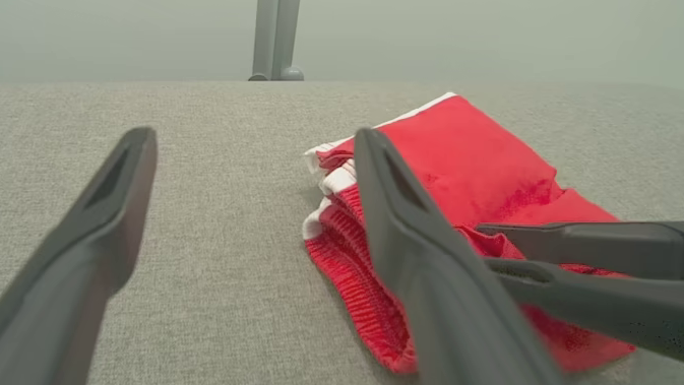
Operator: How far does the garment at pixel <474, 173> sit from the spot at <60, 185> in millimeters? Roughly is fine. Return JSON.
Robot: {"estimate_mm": 241}
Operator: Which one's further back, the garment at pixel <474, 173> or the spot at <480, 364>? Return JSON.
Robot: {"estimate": "garment at pixel <474, 173>"}
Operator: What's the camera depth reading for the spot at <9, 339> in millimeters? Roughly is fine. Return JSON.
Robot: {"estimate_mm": 56}
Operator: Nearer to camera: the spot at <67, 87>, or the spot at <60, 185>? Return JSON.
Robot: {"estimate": "spot at <60, 185>"}
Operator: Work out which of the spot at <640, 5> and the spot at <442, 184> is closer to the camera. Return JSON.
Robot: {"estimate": "spot at <442, 184>"}
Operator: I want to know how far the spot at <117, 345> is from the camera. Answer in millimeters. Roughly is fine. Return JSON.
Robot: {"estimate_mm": 219}
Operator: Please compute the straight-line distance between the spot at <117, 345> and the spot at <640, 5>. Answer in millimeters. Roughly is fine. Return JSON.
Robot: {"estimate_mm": 1027}
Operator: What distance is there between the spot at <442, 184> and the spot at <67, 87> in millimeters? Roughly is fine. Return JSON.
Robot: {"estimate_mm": 328}
